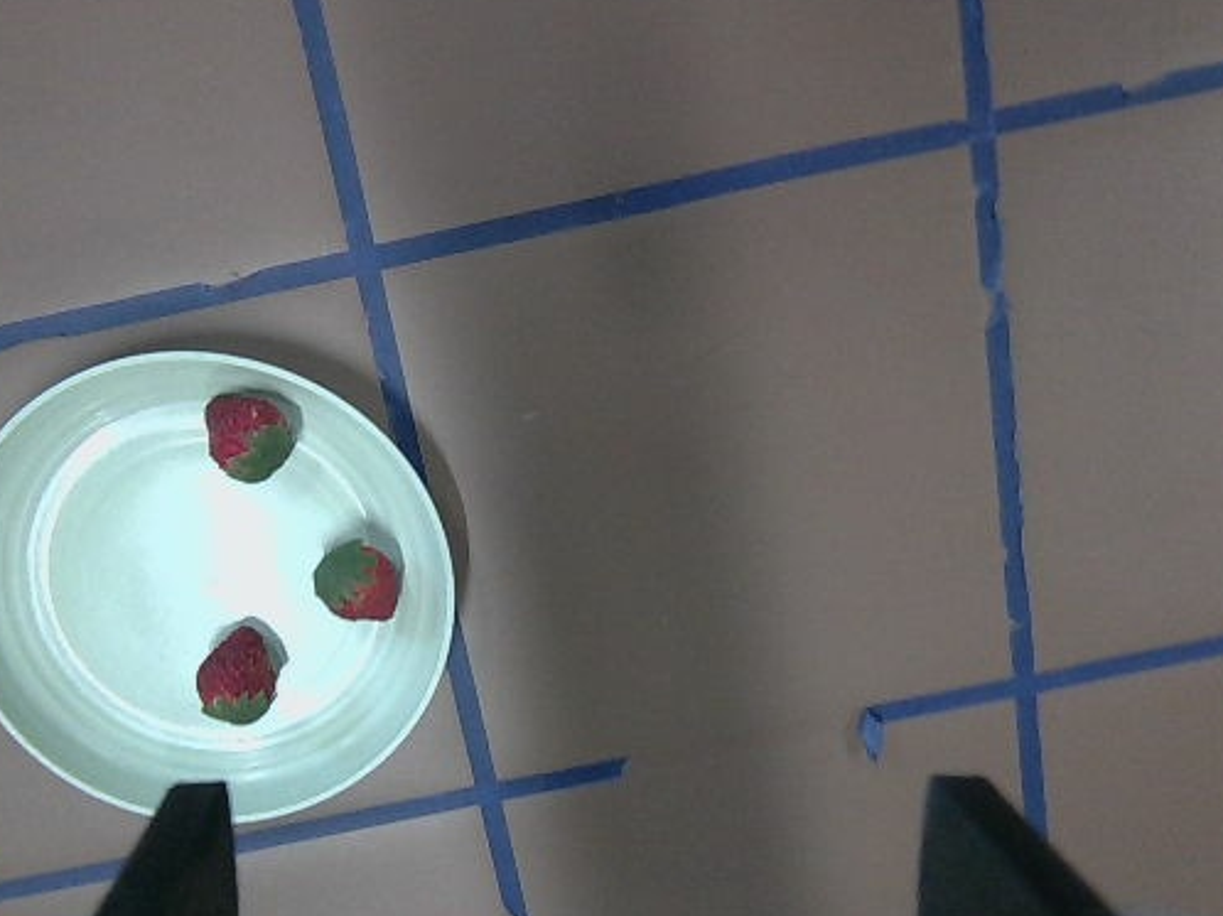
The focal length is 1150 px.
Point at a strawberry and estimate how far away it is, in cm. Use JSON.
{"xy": [246, 428], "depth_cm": 42.3}
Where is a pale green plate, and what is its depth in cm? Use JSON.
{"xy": [111, 556], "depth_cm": 46.0}
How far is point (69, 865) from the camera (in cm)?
50.9
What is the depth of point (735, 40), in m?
0.419
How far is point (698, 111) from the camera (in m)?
0.425
